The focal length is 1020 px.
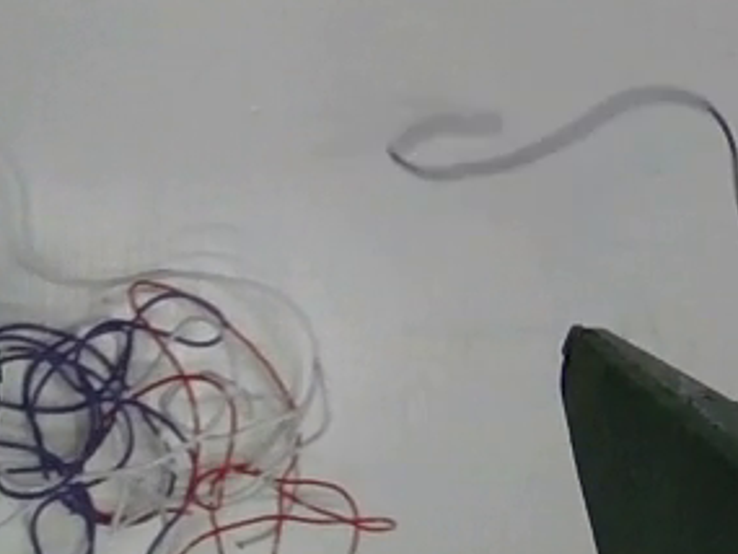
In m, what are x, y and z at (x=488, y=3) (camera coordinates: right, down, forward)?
(0.046, -0.107, 0.397)

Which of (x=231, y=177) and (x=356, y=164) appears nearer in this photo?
(x=231, y=177)

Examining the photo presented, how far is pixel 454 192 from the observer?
1.274 ft

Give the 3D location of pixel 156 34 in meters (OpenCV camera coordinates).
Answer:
(-0.071, -0.081, 0.331)

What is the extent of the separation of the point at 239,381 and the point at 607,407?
0.226 meters

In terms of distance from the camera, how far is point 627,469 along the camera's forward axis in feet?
0.409

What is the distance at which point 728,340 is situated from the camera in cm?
45.8

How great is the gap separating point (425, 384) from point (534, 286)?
0.062m

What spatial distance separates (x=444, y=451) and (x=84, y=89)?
0.607 ft

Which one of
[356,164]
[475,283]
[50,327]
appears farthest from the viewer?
[475,283]

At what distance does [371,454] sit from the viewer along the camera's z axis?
0.370m

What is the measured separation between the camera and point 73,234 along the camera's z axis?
318 mm

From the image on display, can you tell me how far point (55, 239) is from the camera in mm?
315

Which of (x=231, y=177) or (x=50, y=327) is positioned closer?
(x=50, y=327)

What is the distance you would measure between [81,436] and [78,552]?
37mm

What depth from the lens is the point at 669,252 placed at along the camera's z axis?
0.441m

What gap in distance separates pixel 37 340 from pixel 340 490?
120 millimetres

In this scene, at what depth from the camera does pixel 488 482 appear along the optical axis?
0.395 metres

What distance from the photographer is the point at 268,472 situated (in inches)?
13.79

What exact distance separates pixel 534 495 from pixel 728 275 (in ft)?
0.449

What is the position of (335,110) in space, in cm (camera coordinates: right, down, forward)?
(-1.2, -6.0, 36.4)

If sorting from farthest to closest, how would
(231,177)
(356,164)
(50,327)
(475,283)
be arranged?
(475,283)
(356,164)
(231,177)
(50,327)
